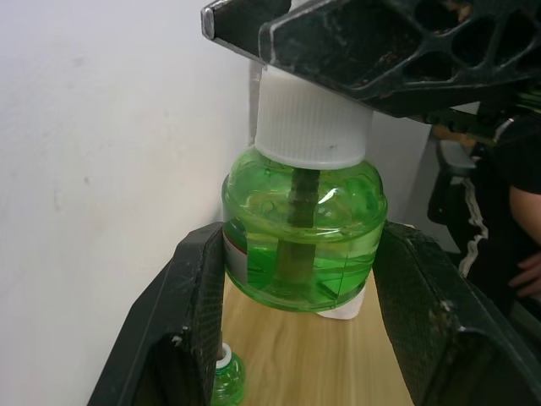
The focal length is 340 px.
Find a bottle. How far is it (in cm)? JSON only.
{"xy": [303, 198], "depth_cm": 7.0}
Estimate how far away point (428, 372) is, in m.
0.06
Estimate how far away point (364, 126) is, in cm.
7.4
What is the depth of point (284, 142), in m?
0.07
